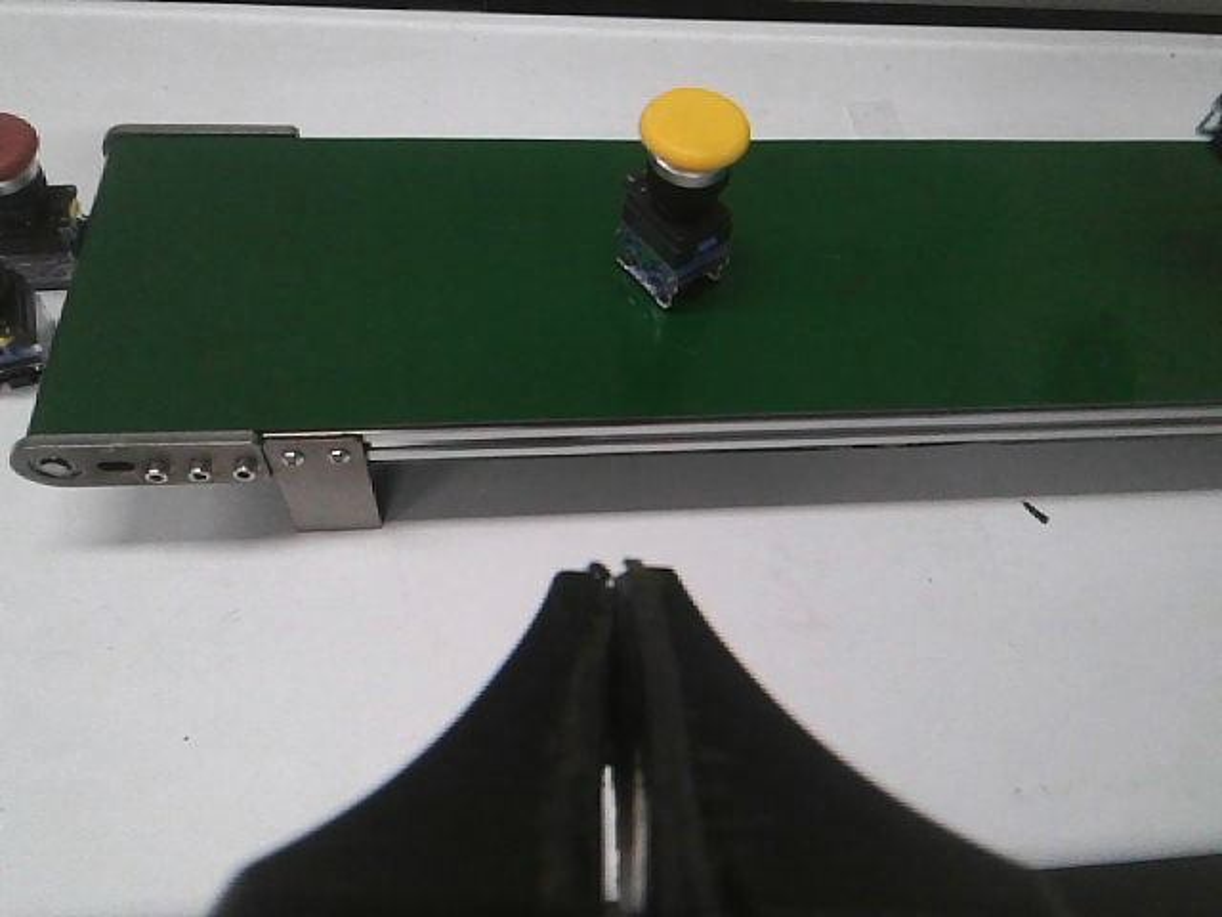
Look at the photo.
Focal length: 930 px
* **the outer yellow button at (694, 128) breadth:** 3.7 cm
* **depth at the red button at (20, 138):** 38.0 cm
* **the outer yellow button at (694, 128) depth (from camera):** 31.5 cm
